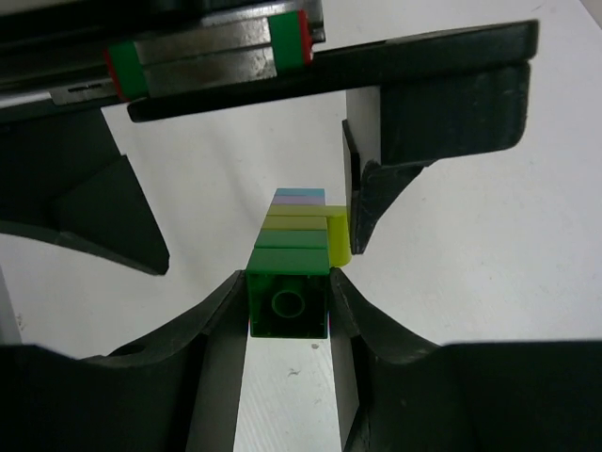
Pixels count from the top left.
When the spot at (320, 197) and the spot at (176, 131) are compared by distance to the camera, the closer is the spot at (320, 197).
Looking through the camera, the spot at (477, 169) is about 38 cm away.
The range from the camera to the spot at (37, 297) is 29 cm.
